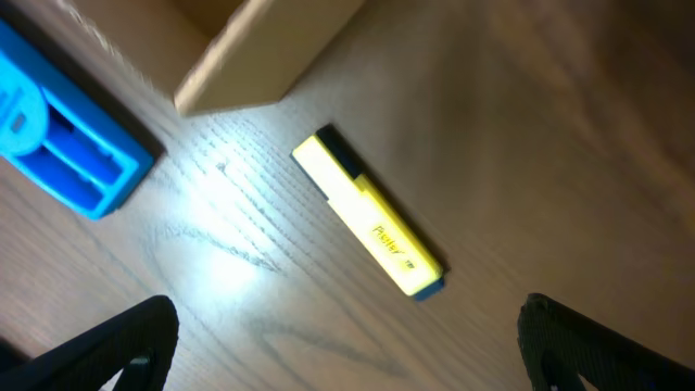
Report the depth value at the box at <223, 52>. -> Looks like 9.3 cm.
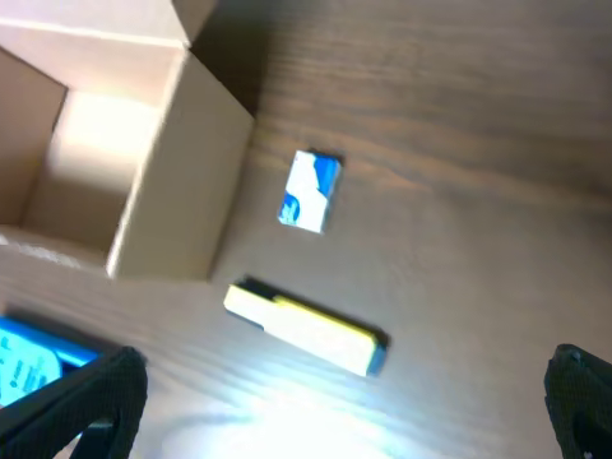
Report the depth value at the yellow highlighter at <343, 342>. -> Looks like 27.3 cm.
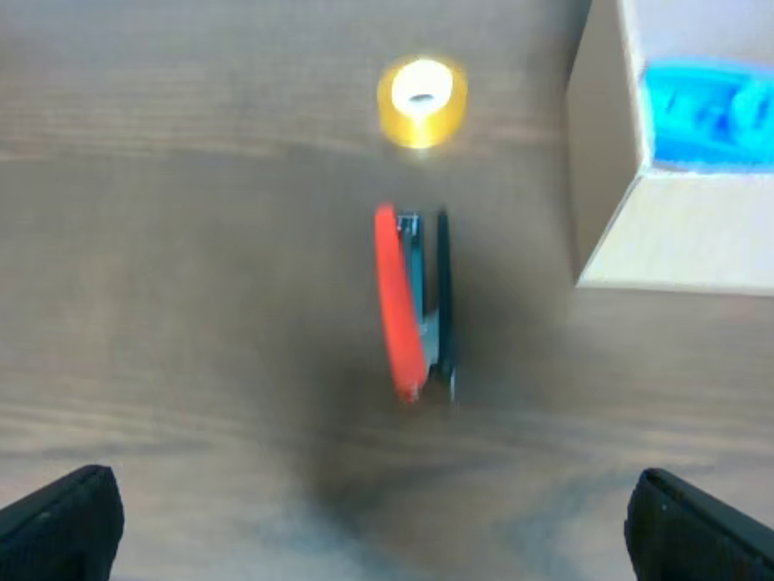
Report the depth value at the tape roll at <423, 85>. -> Looks like 33.0 cm.
